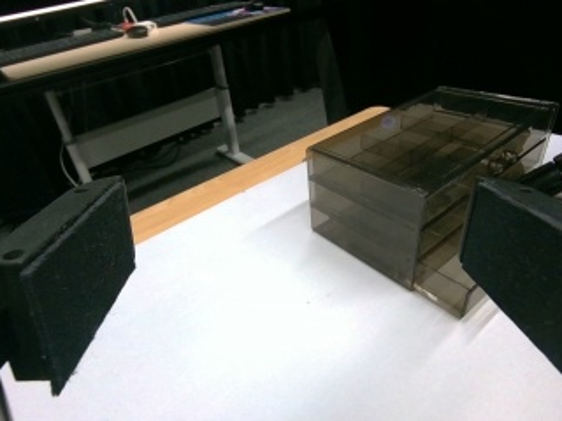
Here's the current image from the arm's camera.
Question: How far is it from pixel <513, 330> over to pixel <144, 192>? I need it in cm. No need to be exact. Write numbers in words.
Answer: one hundred ninety-three centimetres

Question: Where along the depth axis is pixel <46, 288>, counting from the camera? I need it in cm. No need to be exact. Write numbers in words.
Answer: six centimetres

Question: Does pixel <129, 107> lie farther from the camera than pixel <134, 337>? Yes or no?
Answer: yes

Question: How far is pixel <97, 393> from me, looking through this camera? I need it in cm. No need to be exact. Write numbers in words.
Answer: twenty-nine centimetres

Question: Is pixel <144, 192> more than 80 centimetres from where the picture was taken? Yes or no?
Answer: yes

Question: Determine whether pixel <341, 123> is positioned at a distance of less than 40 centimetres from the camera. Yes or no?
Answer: no

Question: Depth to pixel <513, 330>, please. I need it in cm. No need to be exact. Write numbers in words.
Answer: thirty centimetres

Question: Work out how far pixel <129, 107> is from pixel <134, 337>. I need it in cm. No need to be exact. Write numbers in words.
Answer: two hundred four centimetres

